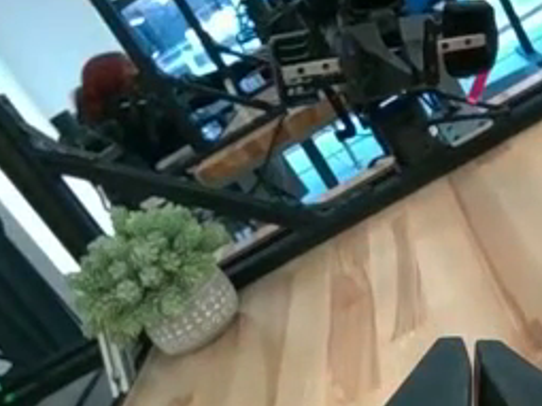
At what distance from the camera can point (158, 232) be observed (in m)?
0.677

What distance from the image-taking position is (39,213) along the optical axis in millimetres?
790

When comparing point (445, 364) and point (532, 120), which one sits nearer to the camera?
point (445, 364)

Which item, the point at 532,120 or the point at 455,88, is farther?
the point at 532,120

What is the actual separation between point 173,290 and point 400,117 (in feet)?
0.960

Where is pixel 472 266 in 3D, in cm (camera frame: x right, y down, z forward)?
(15.4, 4.8, 51.1)

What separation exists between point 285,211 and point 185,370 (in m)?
0.213

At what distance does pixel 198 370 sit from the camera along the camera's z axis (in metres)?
0.657

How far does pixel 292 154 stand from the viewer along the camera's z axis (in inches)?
71.47

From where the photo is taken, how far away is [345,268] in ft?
2.169

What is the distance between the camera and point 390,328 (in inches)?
19.88

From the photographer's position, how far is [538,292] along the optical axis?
428mm

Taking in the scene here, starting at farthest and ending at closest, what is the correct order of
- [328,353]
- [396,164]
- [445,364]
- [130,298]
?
[396,164] → [130,298] → [328,353] → [445,364]

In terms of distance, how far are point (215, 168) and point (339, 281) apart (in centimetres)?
125.7

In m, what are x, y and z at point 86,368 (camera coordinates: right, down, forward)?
(-0.219, 0.203, 0.891)

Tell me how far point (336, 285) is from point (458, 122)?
0.254 meters

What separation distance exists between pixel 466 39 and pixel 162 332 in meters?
0.385

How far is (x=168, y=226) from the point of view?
26.99 inches

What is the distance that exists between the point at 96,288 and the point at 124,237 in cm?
5.3

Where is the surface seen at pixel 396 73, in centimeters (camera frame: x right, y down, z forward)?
(9.9, -10.1, 54.1)

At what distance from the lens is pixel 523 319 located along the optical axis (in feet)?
1.350

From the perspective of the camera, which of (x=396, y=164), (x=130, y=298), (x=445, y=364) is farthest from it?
(x=396, y=164)

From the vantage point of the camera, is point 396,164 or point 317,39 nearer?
point 317,39
